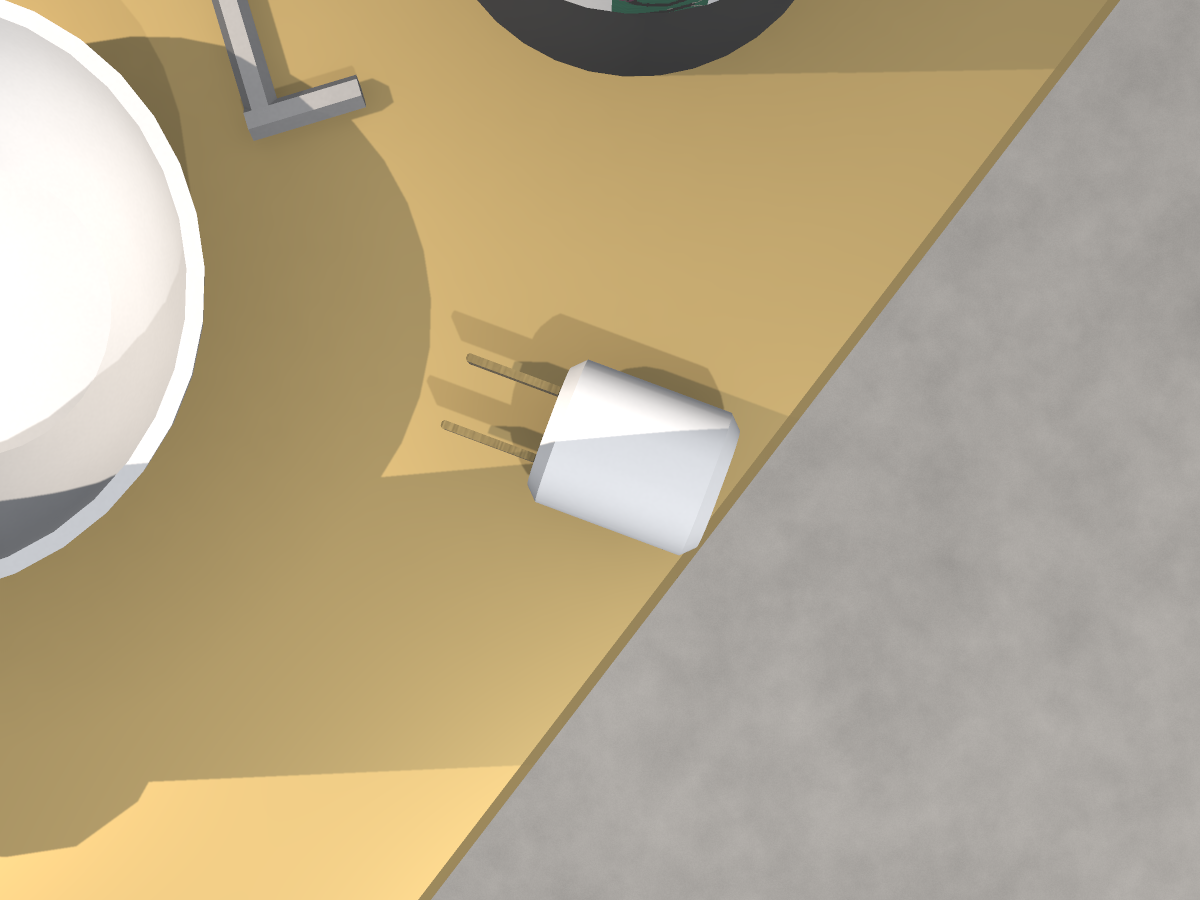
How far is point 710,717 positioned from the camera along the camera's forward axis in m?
1.095

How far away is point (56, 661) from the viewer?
1.031 feet

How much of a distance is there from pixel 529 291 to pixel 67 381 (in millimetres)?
86

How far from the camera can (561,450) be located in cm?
29.5

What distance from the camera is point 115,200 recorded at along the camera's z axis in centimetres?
30.7

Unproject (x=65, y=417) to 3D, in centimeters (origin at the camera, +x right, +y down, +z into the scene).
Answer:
(-9.8, -0.6, 31.2)

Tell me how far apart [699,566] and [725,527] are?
0.030 meters

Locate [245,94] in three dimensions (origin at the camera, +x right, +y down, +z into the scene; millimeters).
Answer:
(-65, -65, 314)

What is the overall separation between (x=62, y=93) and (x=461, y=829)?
150 mm

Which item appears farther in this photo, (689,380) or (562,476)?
(689,380)

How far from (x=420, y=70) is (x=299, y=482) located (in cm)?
8.0

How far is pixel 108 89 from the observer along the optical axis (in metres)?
0.284

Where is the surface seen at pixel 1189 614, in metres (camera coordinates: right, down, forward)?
(0.380, 0.106, 1.098)

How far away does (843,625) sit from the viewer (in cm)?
109.8

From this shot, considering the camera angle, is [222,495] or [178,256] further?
[222,495]

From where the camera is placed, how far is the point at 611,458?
0.966 ft

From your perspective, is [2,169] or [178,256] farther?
[2,169]

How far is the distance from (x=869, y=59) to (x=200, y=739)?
0.177m

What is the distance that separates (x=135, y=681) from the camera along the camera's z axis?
314 mm

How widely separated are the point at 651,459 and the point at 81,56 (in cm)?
11.7

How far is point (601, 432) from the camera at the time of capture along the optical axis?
29.5 centimetres
